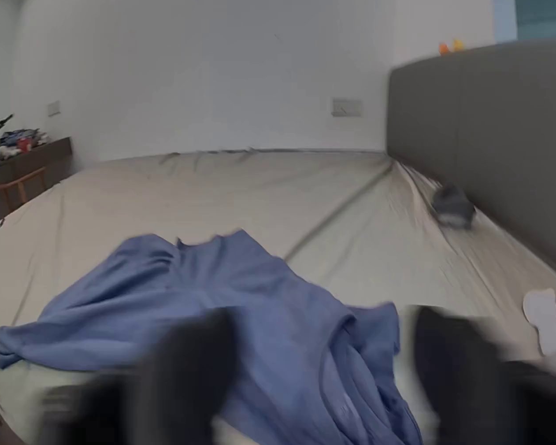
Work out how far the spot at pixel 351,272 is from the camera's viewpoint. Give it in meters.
~0.424 meters
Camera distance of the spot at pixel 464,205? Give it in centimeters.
~46.2 centimeters
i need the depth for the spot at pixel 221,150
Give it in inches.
~56.6 inches
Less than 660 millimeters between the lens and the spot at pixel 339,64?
no
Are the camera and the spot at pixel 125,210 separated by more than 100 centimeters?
no
